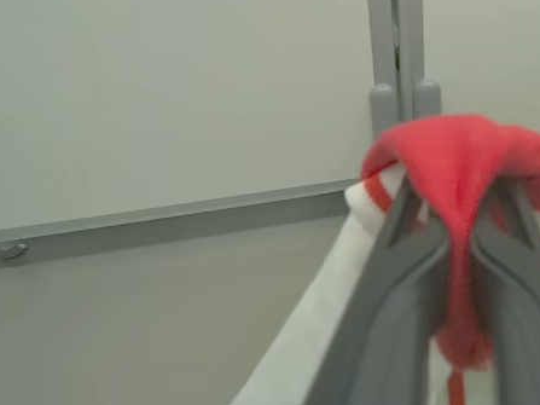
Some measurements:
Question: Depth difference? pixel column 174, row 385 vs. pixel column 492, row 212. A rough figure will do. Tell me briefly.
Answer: 70 centimeters farther.

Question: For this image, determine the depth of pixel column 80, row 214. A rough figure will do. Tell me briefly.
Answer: Roughly 98 centimeters.

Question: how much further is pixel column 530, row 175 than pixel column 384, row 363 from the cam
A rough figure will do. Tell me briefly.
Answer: 3 centimeters, approximately.

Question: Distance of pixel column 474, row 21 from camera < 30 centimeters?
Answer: nope

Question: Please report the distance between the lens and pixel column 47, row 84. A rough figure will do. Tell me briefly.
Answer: Maybe 87 centimeters.

